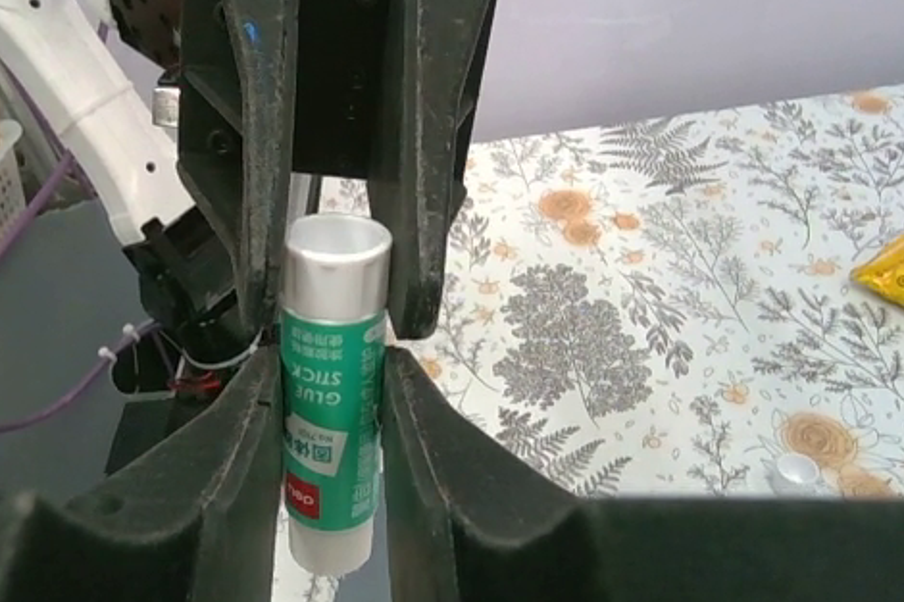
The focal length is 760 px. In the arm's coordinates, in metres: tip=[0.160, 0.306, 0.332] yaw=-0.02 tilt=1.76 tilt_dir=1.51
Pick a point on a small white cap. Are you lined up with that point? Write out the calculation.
Small white cap: pixel (335, 554)
Spot straight below the gripper: (336, 363)
Offset right in the image ≈ -0.006 m
Offset up in the image ≈ -0.022 m
Image right, in the arm's axes = (cos(yaw), sin(yaw)) = (cos(-0.02), sin(-0.02)) = (1.000, -0.020)
Image up, in the arm's axes = (-sin(yaw), cos(yaw)) = (0.020, 1.000)
Move = offset right × image right + offset up × image up = -0.006 × (1.000, -0.020) + (-0.022) × (0.020, 1.000) = (-0.006, -0.022) m
New position = tip + move = (0.160, 0.306) + (-0.006, -0.022) = (0.154, 0.284) m
Distance to move = √((-0.006)² + (-0.022)²) = 0.023 m
Lined up (within 0.02 m)? 0.023 ≥ 0.02, so no
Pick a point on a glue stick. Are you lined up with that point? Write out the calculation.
Glue stick: pixel (335, 275)
Spot straight below the gripper: (336, 363)
Offset right in the image ≈ 0.006 m
Offset up in the image ≈ -0.011 m, ignoring height (the point only appears above the landing spot because of the viewpoint)
Image right, in the arm's axes = (cos(yaw), sin(yaw)) = (cos(-0.02), sin(-0.02)) = (1.000, -0.020)
Image up, in the arm's axes = (-sin(yaw), cos(yaw)) = (0.020, 1.000)
Move = offset right × image right + offset up × image up = 0.006 × (1.000, -0.020) + (-0.011) × (0.020, 1.000) = (0.006, -0.011) m
New position = tip + move = (0.160, 0.306) + (0.006, -0.011) = (0.166, 0.295) m
Distance to move = √(0.006² + (-0.011)²) = 0.013 m
Lined up (within 0.02 m)? 0.013 < 0.02, so yes
